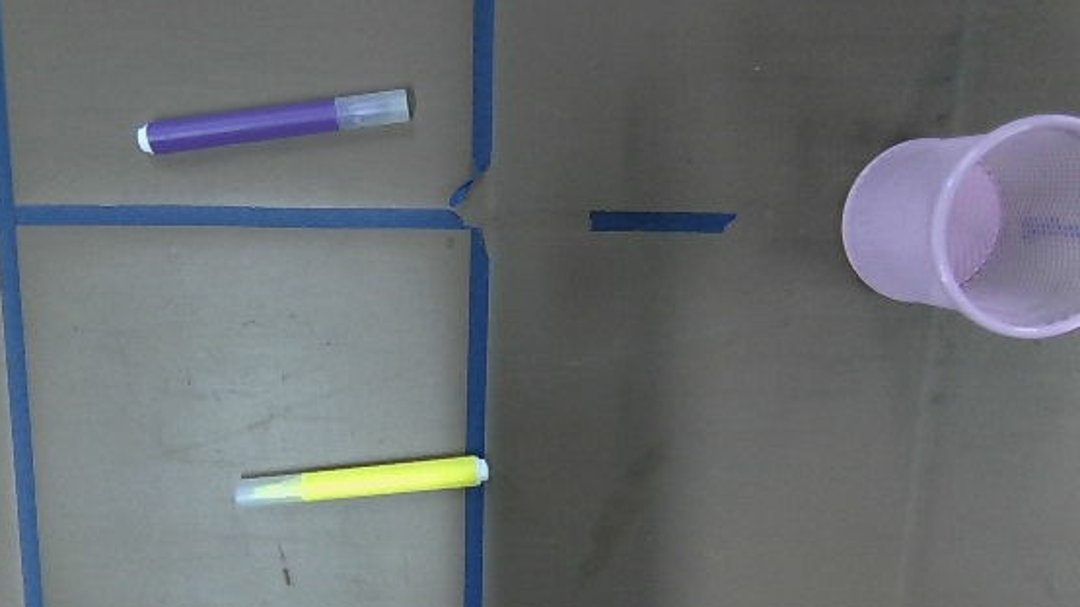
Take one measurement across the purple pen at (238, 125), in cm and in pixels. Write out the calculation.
Actual span: about 13.2 cm
Edge pixels: (139, 139), (407, 104)
Span in pixels = sqrt((407 - 139)^2 + (139 - 104)^2) = 270 px
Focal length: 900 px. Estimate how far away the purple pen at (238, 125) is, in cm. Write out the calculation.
Distance from the camera = focal length * actual span / span in pixels = 900 * 13.2 / 270 = 44.0 cm
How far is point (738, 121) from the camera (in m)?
0.451
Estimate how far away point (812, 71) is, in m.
0.447
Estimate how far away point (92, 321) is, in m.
0.464
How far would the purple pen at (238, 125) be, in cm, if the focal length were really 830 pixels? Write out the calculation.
Distance from the camera = focal length * actual span / span in pixels = 830 * 13.2 / 270 = 40.6 cm
